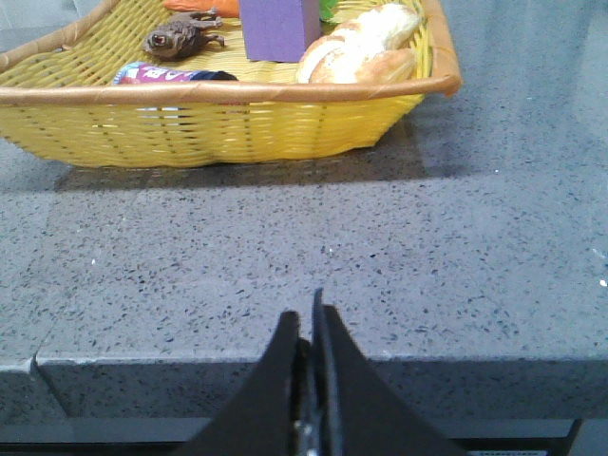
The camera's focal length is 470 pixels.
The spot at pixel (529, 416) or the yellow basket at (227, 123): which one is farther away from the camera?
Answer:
The yellow basket at (227, 123).
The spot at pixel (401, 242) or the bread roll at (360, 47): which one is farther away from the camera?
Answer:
The bread roll at (360, 47).
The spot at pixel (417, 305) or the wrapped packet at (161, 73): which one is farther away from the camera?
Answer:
The wrapped packet at (161, 73).
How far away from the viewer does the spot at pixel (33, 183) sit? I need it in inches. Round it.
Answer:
12 inches.
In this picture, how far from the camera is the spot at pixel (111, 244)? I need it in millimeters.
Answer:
243 millimeters.
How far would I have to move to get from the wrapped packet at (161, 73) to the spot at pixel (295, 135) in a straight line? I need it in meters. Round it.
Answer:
0.10 meters.
